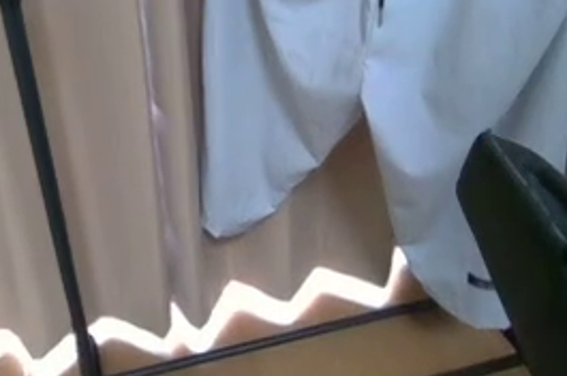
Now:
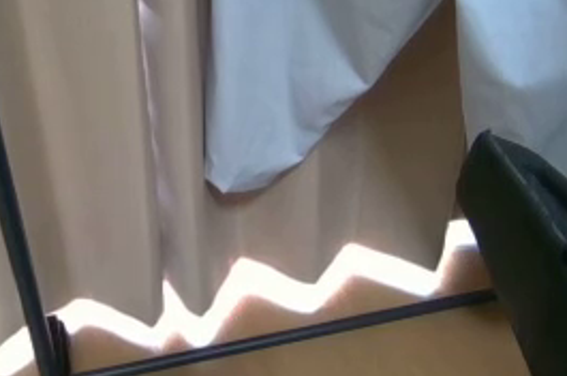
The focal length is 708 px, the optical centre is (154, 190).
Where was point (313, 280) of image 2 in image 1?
[288, 298]
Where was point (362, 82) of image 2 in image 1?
[315, 161]
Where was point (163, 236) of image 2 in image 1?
[171, 268]
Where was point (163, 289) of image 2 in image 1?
[171, 308]
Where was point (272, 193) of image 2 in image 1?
[253, 233]
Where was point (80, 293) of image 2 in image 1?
[105, 313]
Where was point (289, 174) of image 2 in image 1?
[266, 221]
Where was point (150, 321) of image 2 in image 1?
[161, 334]
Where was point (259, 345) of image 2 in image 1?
[248, 349]
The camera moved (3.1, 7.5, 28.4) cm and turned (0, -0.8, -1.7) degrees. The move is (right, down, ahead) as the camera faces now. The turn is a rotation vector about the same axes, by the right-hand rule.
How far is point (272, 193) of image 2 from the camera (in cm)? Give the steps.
Match in image 1: (253, 233)
Lens distortion: small
Without the rotation = (253, 233) rotated by (0, 0.8, 1.7) degrees = (262, 236)
Shift in y = 236 - 193 = 43 px
Pixels from centre = 236 - 190 = 46 px
Depth = (focal length × move down - pixels from centre × move ahead) / shift = (708 × 7.5 - 46 × 28.4) / 43 = (5310 - 1306.4) / 43 = 4003.6 / 43 = 93.1 cm
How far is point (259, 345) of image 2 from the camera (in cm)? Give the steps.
Match in image 1: (248, 349)
Lens distortion: small
Without the rotation = (248, 349) rotated by (0, 0.8, 1.7) degrees = (253, 352)
Shift in y = 352 - 345 = 7 px, too small to triangulate
Depth by eye ≈ 100.7 cm
